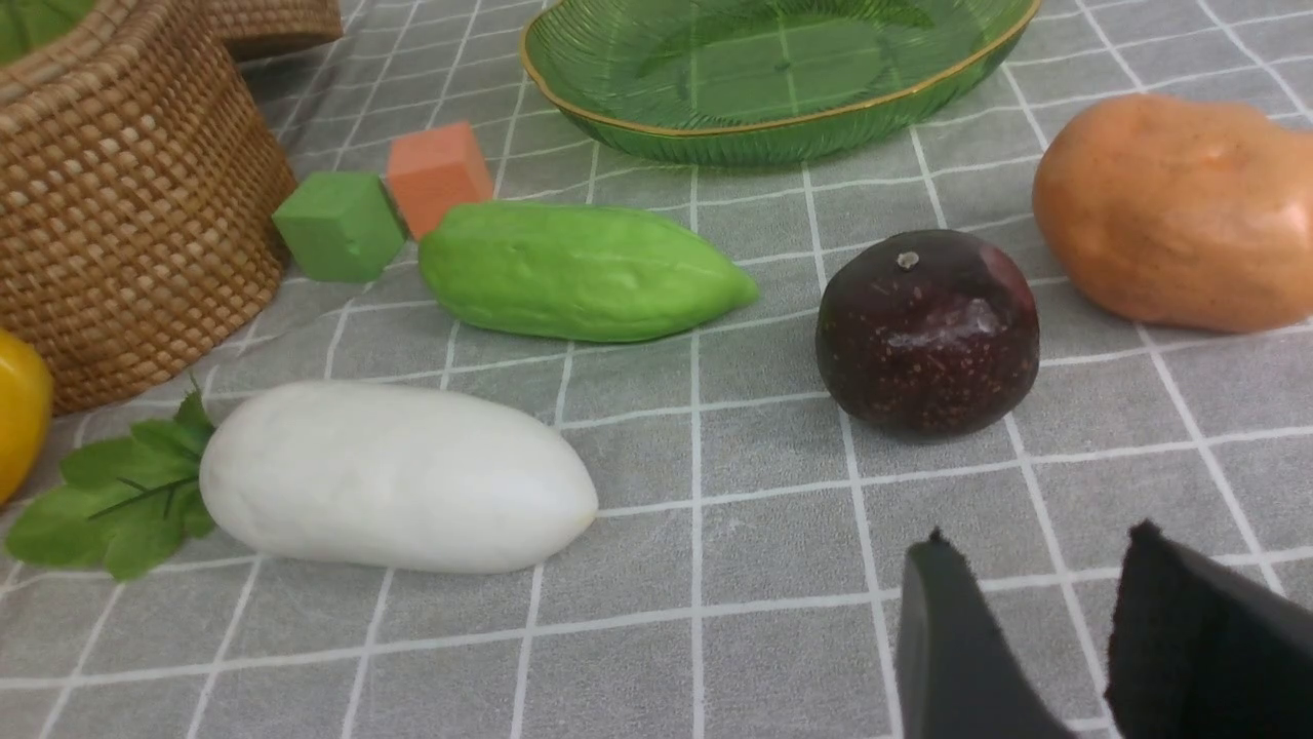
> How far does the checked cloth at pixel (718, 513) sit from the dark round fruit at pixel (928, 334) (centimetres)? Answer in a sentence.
The 3D distance between the dark round fruit at pixel (928, 334) and the checked cloth at pixel (718, 513) comes to 8.1 centimeters.
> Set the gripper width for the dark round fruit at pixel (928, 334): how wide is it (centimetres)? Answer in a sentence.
To fit around the dark round fruit at pixel (928, 334), the fingers should spread 6.2 centimeters.
